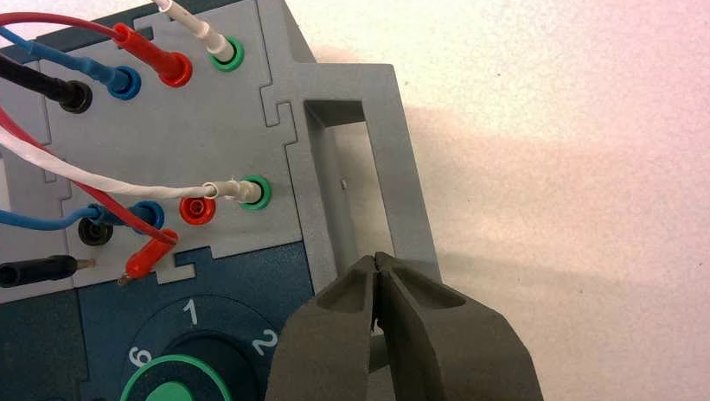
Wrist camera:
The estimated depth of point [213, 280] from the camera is 142 mm.
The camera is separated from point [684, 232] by 204 mm.
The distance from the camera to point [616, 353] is 205 mm.
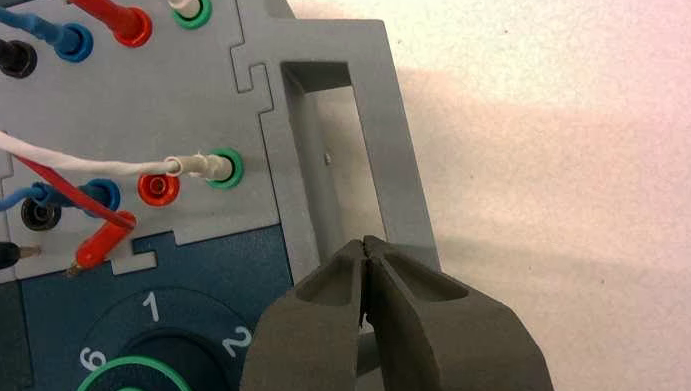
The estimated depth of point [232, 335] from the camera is 141 mm.
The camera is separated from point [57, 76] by 148 mm.
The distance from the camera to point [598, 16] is 213 mm.
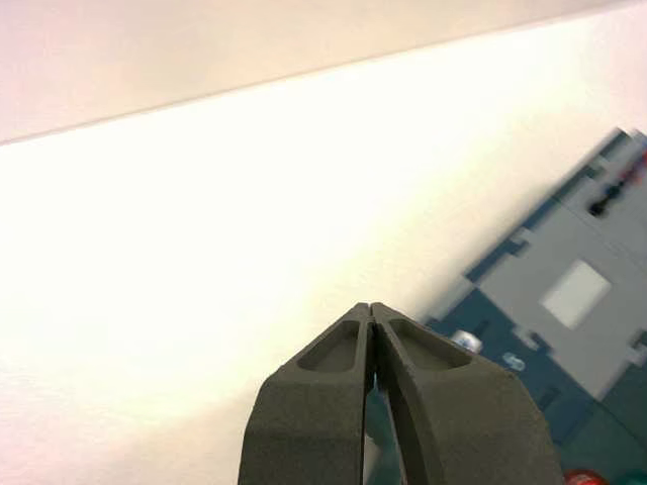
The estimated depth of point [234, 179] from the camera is 414 mm.
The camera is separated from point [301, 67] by 475 mm.
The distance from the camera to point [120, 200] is 400 mm.
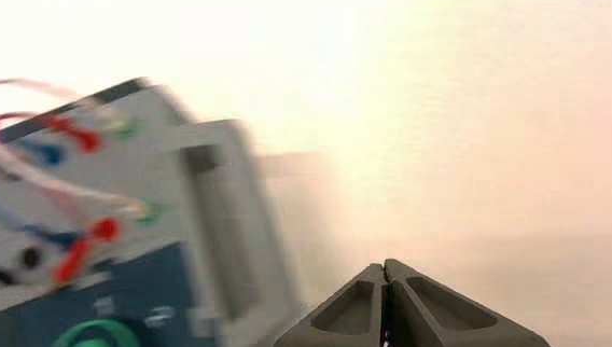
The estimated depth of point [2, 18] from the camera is 443 mm.
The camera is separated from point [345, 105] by 360 mm.
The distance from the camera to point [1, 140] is 299 mm.
